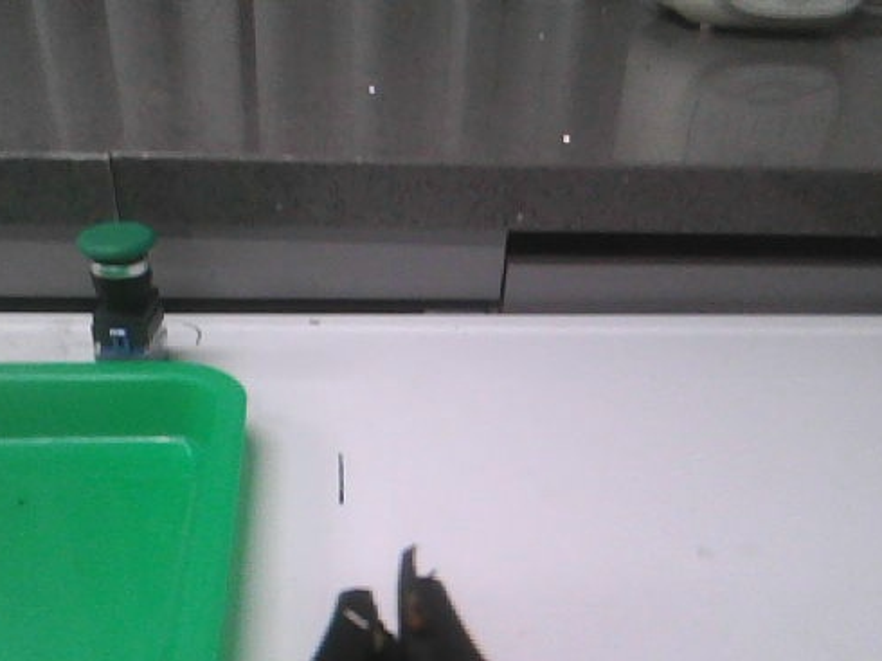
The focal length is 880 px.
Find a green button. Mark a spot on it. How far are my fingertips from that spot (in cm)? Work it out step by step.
Where the fingertips would meet: at (400, 654), depth ≈ 11.7 cm
Green button: at (108, 242), depth ≈ 43.6 cm
Forward = object depth - fingertip depth = 43.6 - 11.7 = 31.9 cm
Right of the fingertips ≈ -13.5 cm
Down from the fingertips ≈ -11.5 cm
Straight-line distance = √(forward² + right² + down²) = √(31.9² + (-13.5)² + (-11.5)²) = 36.5 cm
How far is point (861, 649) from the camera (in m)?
0.323
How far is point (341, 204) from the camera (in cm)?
50.5
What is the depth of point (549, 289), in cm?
55.3
